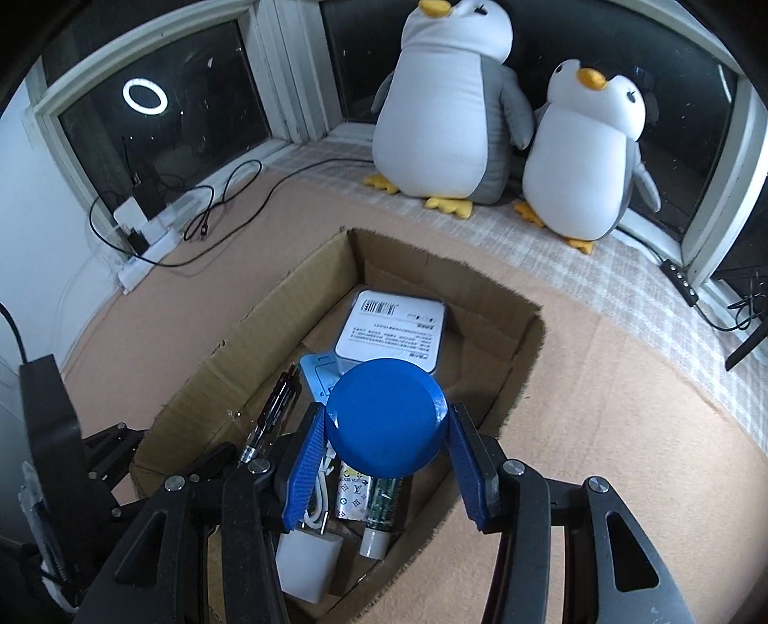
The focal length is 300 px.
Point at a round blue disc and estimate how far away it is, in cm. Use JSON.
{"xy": [385, 410], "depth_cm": 11.2}
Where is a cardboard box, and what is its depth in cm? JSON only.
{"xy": [494, 330], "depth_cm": 20.2}
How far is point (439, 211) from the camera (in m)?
0.323
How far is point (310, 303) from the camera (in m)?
0.230
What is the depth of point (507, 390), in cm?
17.4
